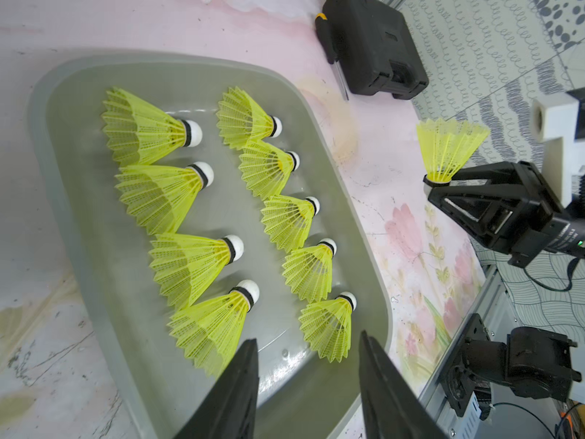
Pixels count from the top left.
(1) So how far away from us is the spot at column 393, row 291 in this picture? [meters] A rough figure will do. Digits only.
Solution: 0.40
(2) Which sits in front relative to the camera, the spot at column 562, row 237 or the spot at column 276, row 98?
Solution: spot at column 562, row 237
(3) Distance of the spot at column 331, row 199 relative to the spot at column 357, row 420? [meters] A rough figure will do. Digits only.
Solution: 0.26
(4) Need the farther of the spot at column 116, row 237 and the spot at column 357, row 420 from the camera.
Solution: spot at column 357, row 420
